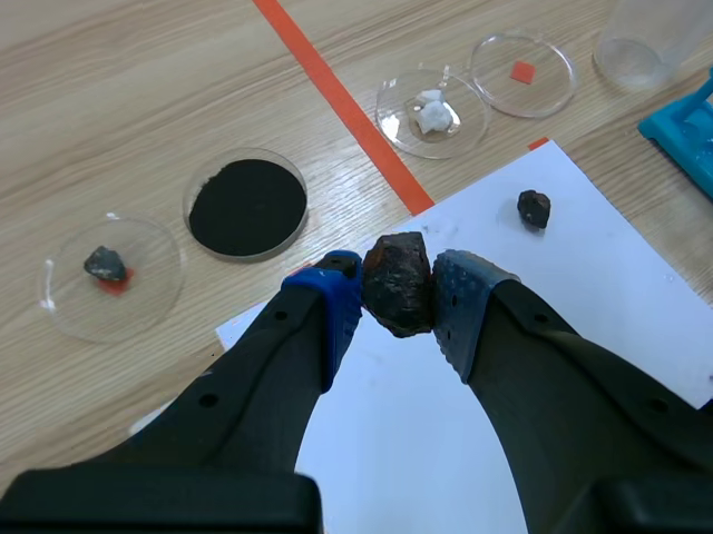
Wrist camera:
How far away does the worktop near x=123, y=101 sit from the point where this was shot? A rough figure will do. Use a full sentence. In this image, the depth of the worktop near x=123, y=101 is roughly 35 centimetres.
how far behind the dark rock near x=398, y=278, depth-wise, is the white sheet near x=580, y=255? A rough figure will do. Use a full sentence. Along the optical axis, the white sheet near x=580, y=255 is offset behind the dark rock near x=398, y=278 by 18 centimetres.
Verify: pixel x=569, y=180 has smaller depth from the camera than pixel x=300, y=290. no
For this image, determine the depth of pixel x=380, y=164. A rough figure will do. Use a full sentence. From the look of it, pixel x=380, y=164 is 34 centimetres from the camera.
